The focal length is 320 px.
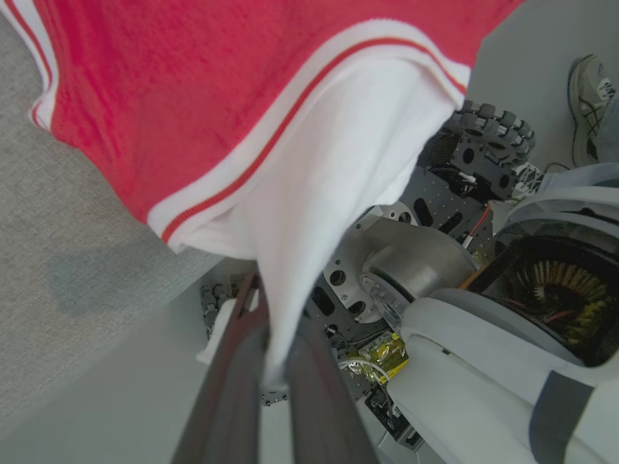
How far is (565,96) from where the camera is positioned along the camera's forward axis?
29.79 inches

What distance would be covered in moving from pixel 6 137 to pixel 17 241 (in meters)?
0.05

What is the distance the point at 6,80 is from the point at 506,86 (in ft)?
2.68

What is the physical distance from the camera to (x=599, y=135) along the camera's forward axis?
0.81 meters

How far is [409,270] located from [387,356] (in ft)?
0.67

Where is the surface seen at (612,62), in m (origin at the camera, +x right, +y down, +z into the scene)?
(0.772, -0.431, 0.818)

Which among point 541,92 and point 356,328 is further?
point 541,92

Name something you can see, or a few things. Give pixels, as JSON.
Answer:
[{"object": "white sleeve", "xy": [344, 161]}]

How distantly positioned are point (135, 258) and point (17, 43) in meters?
0.12

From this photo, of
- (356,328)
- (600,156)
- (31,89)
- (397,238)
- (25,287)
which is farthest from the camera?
(600,156)

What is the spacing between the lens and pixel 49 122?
0.13 metres

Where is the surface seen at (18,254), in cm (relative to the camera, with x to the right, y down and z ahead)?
(-15.2, 1.2, 14.9)

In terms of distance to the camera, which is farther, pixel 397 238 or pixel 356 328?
pixel 356 328

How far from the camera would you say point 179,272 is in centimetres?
19.4

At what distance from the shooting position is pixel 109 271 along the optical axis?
17.5 cm

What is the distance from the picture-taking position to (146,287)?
0.19m

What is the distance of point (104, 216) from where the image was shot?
0.537 feet

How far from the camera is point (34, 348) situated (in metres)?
0.17
